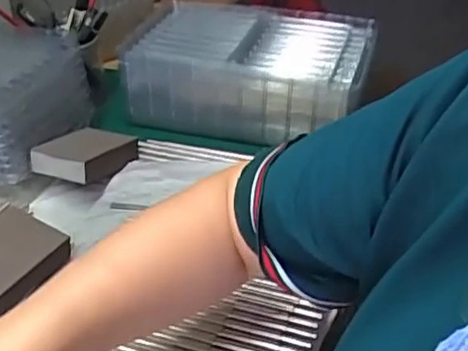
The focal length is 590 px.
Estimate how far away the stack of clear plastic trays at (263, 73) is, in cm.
74.7
